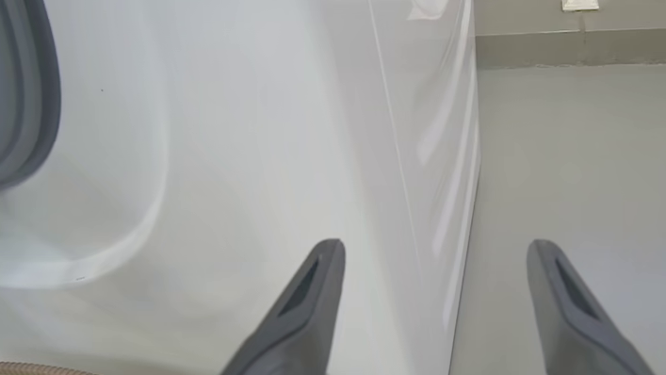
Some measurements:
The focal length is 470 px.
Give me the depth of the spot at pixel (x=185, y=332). roughly 14.0 in
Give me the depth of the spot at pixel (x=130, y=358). roughly 16.8 in
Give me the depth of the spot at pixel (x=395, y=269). roughly 10.0 in
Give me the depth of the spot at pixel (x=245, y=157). roughly 8.3 in
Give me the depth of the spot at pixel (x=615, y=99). roughly 27.9 in
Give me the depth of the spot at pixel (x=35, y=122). roughly 10.7 in
